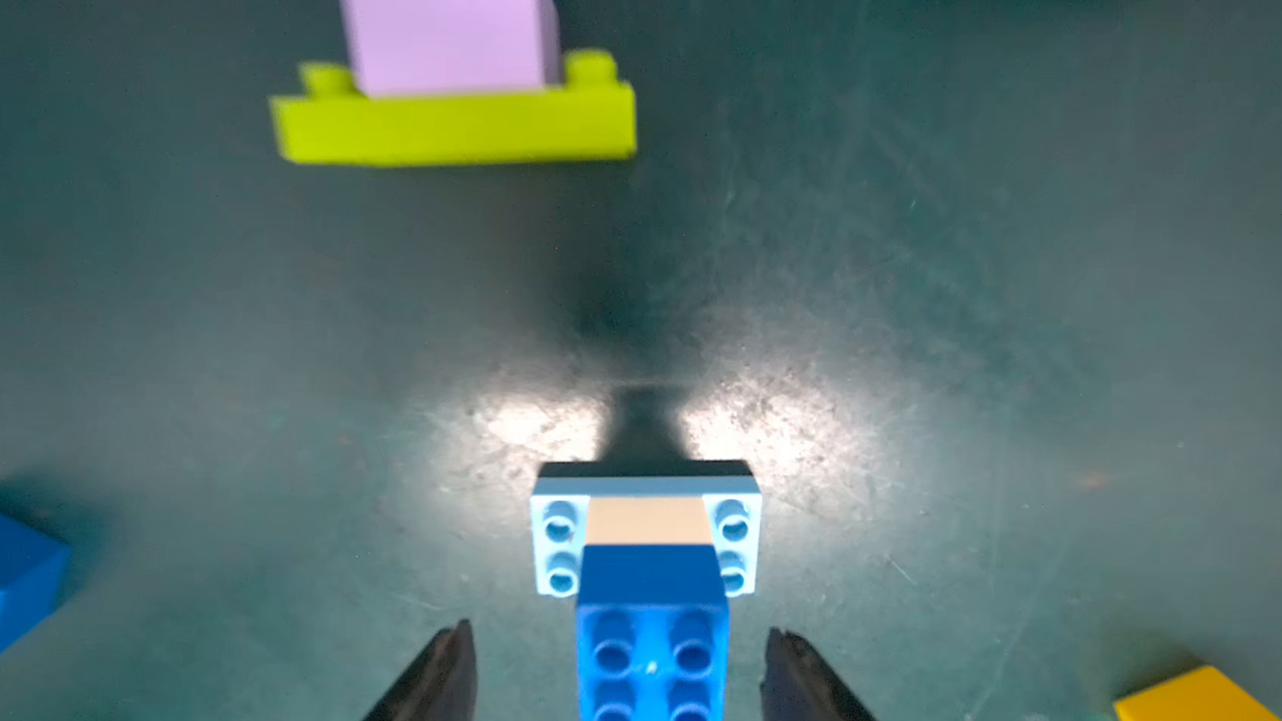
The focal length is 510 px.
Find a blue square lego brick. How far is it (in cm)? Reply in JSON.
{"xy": [651, 590], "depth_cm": 10.2}
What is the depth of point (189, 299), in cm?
13.0
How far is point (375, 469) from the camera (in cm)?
14.4
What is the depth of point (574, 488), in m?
0.139
